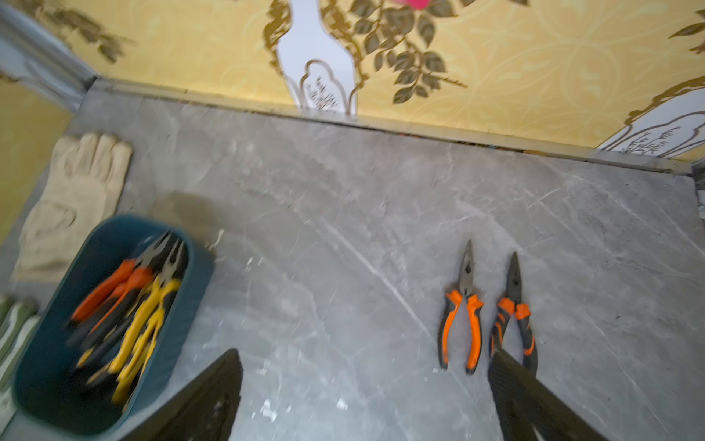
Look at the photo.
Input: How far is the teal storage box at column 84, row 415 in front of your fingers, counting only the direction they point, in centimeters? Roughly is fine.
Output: 11
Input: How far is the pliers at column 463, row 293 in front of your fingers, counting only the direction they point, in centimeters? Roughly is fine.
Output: 22
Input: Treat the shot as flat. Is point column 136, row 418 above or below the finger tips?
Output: below
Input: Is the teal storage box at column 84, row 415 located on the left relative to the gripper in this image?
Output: yes
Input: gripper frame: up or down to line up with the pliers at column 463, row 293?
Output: down
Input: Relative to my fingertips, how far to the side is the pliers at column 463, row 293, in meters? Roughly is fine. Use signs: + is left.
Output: -0.15
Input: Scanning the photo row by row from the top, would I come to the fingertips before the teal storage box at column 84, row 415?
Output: yes
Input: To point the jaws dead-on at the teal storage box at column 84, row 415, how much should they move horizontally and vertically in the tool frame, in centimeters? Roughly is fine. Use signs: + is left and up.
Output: (34, -25)
